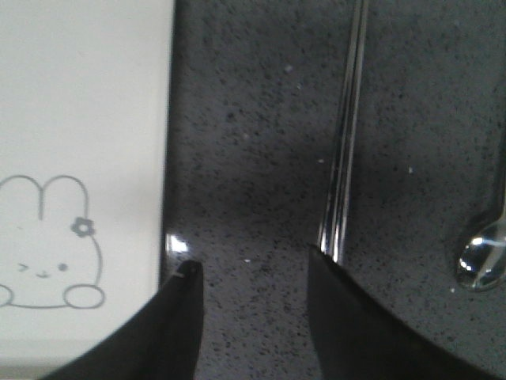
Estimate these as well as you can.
From the wrist camera, does the spoon located at (482, 260) show up left or right of the gripper?
right
Checking: how far is the spoon located at (482, 260) from my camera right now? Round it.
23 cm
